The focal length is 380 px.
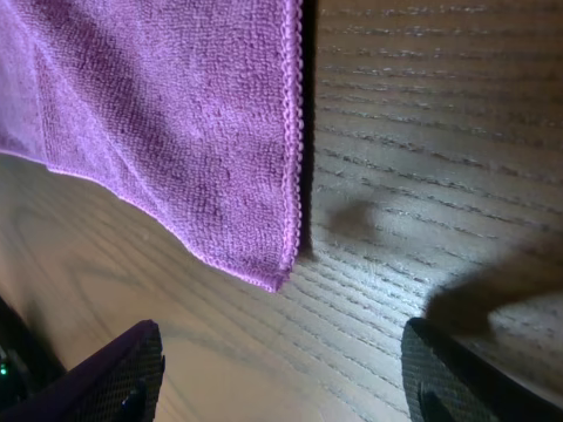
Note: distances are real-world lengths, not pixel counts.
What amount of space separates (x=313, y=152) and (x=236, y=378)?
11.2 centimetres

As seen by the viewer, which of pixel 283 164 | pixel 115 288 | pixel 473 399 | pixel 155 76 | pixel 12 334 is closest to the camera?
pixel 473 399

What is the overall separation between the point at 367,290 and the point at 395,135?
0.044 metres

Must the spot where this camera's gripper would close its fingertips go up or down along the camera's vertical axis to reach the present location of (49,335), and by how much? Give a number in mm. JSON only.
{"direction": "down", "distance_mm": 92}

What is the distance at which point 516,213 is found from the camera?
0.076 meters

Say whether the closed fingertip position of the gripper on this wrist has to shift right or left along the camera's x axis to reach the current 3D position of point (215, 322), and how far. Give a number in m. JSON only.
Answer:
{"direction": "left", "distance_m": 0.027}

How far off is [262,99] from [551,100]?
0.064 metres

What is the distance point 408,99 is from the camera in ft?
0.270

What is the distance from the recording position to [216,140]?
123 mm

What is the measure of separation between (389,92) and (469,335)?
6.0 centimetres

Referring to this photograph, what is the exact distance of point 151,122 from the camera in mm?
136

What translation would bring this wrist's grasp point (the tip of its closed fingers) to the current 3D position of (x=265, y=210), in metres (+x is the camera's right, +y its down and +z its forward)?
(-0.003, -0.035, 0.021)

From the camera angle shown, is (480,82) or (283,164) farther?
(283,164)

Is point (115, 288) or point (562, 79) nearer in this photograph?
point (562, 79)

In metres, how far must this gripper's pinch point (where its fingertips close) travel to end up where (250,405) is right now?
0.086

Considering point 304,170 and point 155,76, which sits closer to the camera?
point 304,170

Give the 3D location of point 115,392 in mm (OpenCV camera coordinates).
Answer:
(-31, 33, 70)

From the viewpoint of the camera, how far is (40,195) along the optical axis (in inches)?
10.32

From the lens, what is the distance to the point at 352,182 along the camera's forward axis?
0.098 m

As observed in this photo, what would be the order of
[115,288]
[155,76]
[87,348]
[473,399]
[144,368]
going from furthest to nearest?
[87,348] > [115,288] > [155,76] > [144,368] > [473,399]

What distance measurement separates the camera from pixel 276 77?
0.097m

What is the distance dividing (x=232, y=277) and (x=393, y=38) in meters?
0.098

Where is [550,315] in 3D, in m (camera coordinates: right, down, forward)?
(0.055, 0.021, 0.077)

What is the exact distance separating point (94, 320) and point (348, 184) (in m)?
0.243

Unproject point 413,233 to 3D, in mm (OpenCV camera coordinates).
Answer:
(32, 5, 91)

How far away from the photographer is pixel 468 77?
0.074 meters

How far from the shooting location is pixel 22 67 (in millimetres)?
205
